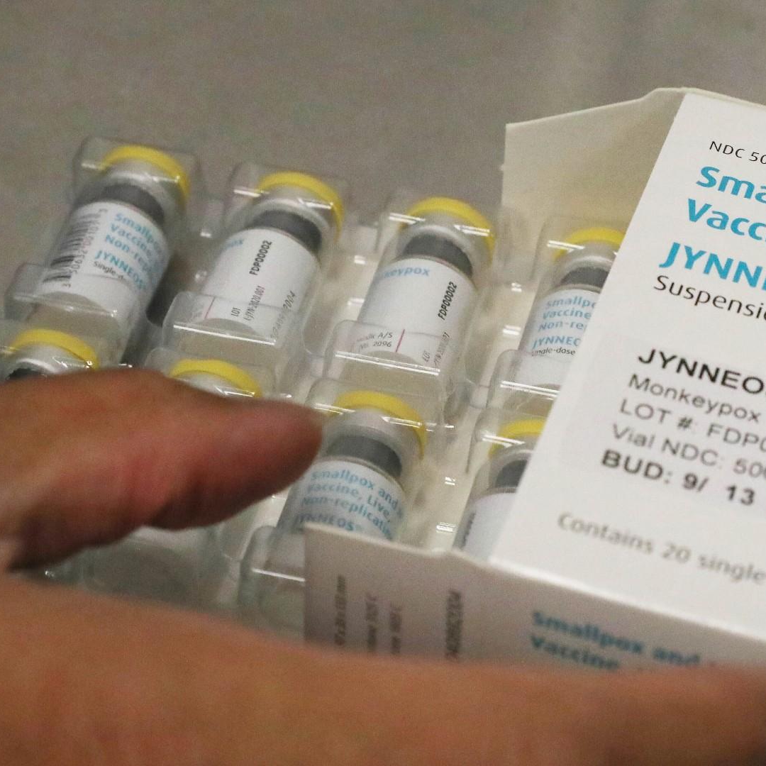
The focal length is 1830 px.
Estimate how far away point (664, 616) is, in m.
0.202
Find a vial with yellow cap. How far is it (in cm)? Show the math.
Pixel: (103, 262)
Opposite edges: (41, 374), (166, 153)
Apparent size = sqrt((166 - 41)**2 + (374 - 153)**2) = 254 px
Real size ~ 3.8 cm
Depth = focal length * real size / apparent size = 1830 * 3.8 / 254 = 27.4 cm
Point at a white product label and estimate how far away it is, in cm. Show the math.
Pixel: (108, 258)
Opposite edges: (44, 273), (167, 244)
Apparent size = sqrt((167 - 44)**2 + (273 - 244)**2) = 126 px
Real size ~ 1.9 cm
Depth = focal length * real size / apparent size = 1830 * 1.9 / 126 = 27.6 cm
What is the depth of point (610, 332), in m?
0.218
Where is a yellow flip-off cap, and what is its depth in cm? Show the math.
Pixel: (385, 408)
Opposite edges: (345, 393), (425, 430)
Apparent size = sqrt((425 - 345)**2 + (430 - 393)**2) = 88 px
Real size ~ 1.2 cm
Depth = focal length * real size / apparent size = 1830 * 1.2 / 88 = 25.0 cm
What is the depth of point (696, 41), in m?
0.361
